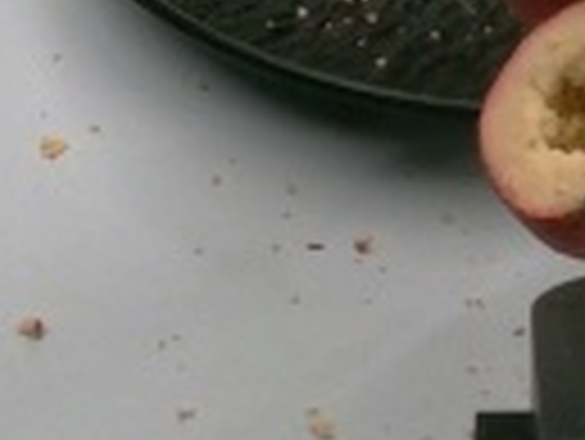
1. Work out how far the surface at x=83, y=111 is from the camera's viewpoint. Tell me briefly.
Its depth is about 8.4 inches.
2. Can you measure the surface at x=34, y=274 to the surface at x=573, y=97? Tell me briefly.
I'd say 4.7 inches.
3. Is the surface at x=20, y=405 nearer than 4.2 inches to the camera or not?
No.
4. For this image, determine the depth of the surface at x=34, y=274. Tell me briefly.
That's 7.4 inches.
